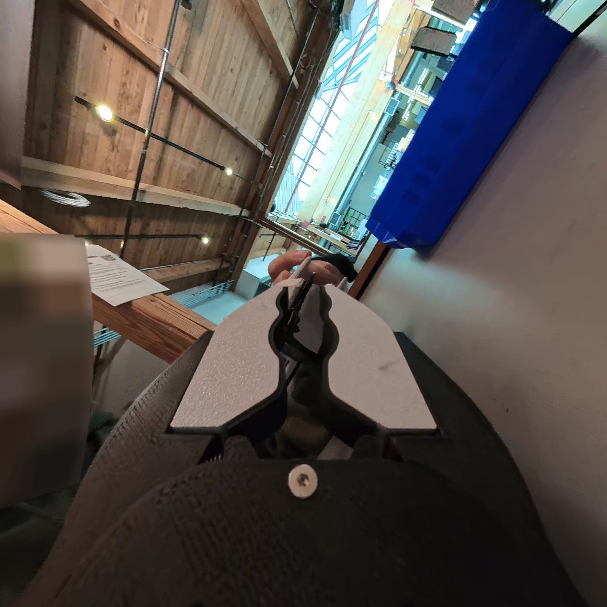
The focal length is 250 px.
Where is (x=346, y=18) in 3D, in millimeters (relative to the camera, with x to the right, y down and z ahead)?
(657, -4402, 3938)

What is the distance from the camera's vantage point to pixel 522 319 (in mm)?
139

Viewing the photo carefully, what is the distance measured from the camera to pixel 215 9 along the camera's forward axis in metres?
2.835

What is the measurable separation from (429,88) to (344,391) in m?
6.831

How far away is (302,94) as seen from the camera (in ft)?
14.920

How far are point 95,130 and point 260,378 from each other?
344.1 centimetres

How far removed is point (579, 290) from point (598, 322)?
2.2 centimetres

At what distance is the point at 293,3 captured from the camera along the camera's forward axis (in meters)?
3.763

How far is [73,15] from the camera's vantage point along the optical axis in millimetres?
1879

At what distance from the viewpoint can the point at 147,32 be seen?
2.366 m

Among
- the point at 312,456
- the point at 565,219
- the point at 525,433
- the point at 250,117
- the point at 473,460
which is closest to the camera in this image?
the point at 473,460

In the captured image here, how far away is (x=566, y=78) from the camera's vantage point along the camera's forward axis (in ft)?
0.815

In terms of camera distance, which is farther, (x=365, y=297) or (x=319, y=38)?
(x=319, y=38)

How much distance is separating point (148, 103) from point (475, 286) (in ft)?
12.155

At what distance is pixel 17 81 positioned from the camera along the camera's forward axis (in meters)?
1.056

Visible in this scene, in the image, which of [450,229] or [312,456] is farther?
[312,456]

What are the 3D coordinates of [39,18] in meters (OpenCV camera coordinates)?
(-1.810, -1.958, 1.749)
